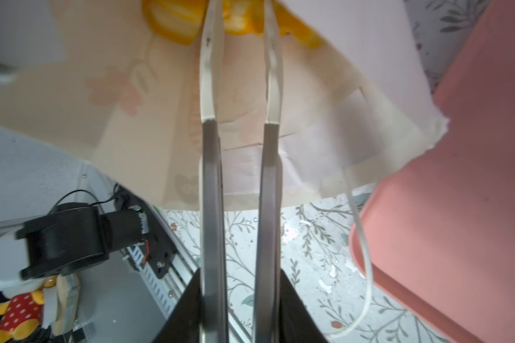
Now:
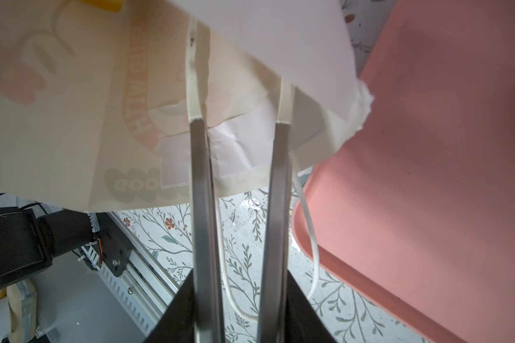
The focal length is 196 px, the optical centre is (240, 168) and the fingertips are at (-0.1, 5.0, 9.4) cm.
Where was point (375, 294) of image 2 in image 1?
[447, 329]
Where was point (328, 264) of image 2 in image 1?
[390, 289]
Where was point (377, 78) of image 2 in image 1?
[449, 102]
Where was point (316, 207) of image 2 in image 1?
[373, 227]
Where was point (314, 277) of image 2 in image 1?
[366, 299]
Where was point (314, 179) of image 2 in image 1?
[374, 198]
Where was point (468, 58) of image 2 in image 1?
out of view
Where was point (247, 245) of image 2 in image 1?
[296, 260]
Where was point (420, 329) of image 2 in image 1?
out of view
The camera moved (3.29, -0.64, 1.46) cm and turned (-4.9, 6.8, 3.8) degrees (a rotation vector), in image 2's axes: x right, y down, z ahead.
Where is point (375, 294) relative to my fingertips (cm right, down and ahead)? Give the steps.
In image 1: (447, 329)
Lens distortion: small
Corrected for the turn = (447, 329) rotated by (4.9, -6.8, -3.8) degrees = (401, 277)
Disparity in x = 401 - 375 = 26 px
Pixels from centre = 401 - 240 = 161 px
Depth = (focal length * move right - pixels from centre * move ahead) / disparity = (196 * 3.29 - 161 * 1.46) / 26 = (644.84 - 235.06) / 26 = 409.78 / 26 = 15.8 cm
Right of the camera ~ 10.9 cm
Down from the camera ~ 9.6 cm
Offset = (right, down, depth) - fingertips = (10.9, 9.6, 15.8) - (-0.1, 5.0, 9.4) = (11.0, 4.6, 6.4) cm
Between the fingers? no
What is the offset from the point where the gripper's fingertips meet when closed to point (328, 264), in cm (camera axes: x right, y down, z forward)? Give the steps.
In image 1: (390, 289)
Lens distortion: small
Corrected for the turn = (390, 289) rotated by (4.9, -6.8, -3.8) degrees = (357, 251)
Disparity in x = 357 - 328 = 29 px
Pixels from centre = 357 - 240 = 117 px
Depth = (focal length * move right - pixels from centre * move ahead) / disparity = (196 * 3.29 - 117 * 1.46) / 29 = (644.84 - 170.82) / 29 = 474.02 / 29 = 16.3 cm
Right of the camera ~ 7.3 cm
Down from the camera ~ 7.5 cm
Offset = (right, down, depth) - fingertips = (7.3, 7.5, 16.3) - (-0.1, 5.0, 9.4) = (7.4, 2.5, 6.9) cm
Between the fingers? no
